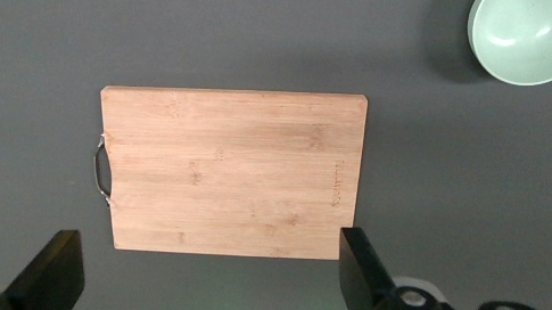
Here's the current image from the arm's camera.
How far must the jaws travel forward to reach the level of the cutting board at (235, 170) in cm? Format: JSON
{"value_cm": 40.5}
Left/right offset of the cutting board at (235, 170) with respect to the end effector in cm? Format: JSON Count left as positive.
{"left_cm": -0.3}
